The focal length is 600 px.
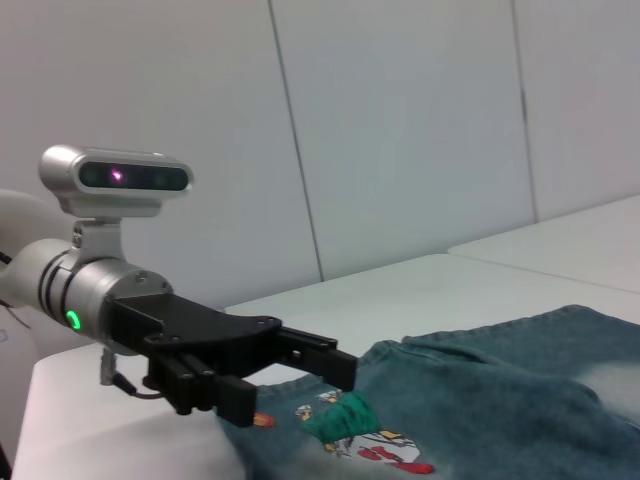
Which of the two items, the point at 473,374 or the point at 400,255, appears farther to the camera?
the point at 400,255

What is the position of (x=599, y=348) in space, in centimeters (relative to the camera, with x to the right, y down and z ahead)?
(21.8, 8.6, 48.8)

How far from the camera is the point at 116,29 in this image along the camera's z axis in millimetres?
773

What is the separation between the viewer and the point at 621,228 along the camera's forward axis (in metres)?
0.89

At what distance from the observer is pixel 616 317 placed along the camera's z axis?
22.17 inches

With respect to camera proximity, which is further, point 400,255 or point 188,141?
point 400,255

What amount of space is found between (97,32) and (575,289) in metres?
0.65

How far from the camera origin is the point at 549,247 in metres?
0.85

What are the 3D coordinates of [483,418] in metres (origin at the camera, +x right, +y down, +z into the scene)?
(0.102, 0.114, 0.393)

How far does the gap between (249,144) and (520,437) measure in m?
0.59

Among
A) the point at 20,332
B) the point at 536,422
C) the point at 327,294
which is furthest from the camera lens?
the point at 20,332

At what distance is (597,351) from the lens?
48.4 cm

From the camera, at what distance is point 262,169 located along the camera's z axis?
0.86 m

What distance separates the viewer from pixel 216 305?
863mm

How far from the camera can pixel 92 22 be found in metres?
0.76

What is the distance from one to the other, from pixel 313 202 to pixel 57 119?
1.163ft

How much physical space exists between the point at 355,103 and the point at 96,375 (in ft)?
1.67

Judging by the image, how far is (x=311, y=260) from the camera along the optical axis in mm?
901

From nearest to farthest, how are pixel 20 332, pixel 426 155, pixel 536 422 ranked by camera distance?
pixel 536 422 → pixel 426 155 → pixel 20 332

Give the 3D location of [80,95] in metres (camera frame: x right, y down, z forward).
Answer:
(-0.309, -0.184, 0.770)

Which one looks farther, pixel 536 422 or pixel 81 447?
pixel 81 447

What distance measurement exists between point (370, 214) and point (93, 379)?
0.46 m

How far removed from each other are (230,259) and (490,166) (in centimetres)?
44.2
